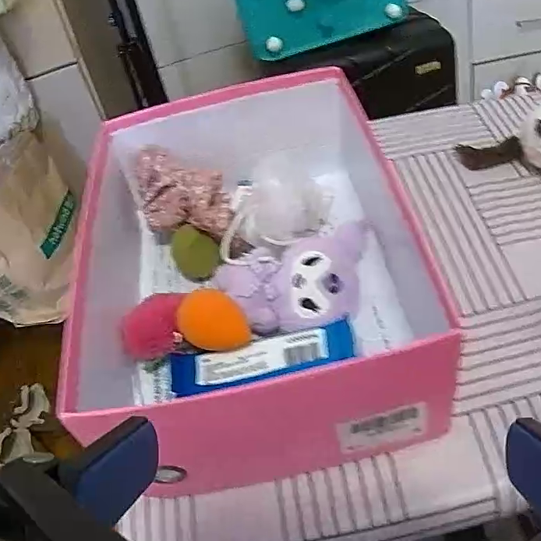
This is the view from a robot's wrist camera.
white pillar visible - false
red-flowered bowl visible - false
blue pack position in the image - <261, 358>
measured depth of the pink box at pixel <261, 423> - 11.3 inches
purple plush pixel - <291, 275>
